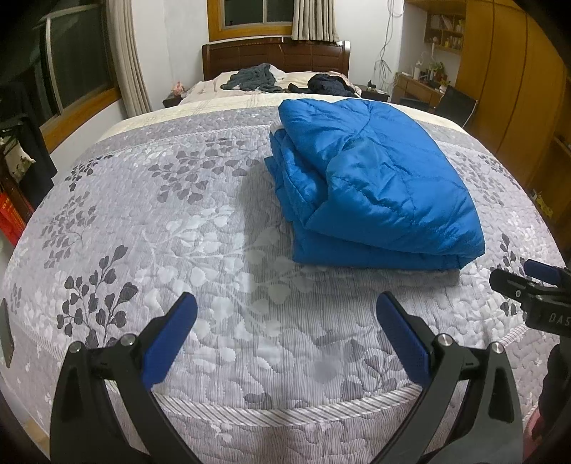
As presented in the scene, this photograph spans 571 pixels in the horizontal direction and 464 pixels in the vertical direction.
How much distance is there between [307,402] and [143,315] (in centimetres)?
18.7

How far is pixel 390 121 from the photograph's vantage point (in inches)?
10.31

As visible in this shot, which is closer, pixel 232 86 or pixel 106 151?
pixel 106 151

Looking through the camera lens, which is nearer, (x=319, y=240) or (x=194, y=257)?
(x=319, y=240)

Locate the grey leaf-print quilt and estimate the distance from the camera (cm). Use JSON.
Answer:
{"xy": [221, 357], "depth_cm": 17.2}

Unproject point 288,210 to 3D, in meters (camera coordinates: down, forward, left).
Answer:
(-0.027, 0.253, -0.002)

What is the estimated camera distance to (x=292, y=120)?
225mm

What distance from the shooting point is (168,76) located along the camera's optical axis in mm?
1981

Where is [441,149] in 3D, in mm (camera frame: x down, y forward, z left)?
(-216, 425, -395)

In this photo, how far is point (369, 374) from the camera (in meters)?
0.161

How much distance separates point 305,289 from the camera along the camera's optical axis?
21.7 centimetres

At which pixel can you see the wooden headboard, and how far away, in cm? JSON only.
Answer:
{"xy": [274, 54], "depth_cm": 200.7}

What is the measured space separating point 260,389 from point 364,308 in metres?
0.127

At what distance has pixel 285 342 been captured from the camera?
7.23 inches

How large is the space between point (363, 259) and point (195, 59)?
316.5 centimetres

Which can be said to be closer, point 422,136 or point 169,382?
point 169,382

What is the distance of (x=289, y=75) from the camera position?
2018 millimetres

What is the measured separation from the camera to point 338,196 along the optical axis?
0.516ft

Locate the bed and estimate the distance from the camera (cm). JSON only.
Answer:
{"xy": [143, 221], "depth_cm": 26.9}

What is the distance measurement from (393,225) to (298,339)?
131 mm
